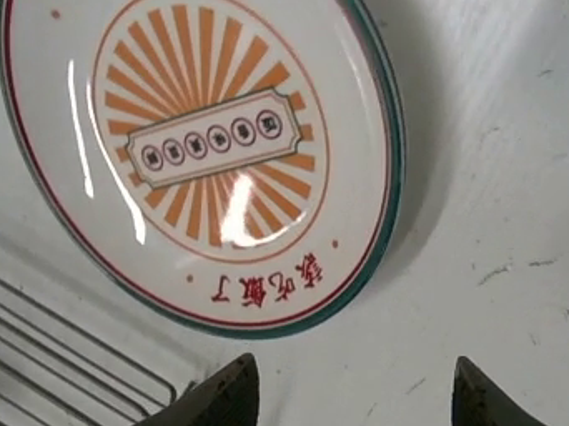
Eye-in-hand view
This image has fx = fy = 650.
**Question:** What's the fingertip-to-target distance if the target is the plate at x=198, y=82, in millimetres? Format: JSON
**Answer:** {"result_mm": 185}

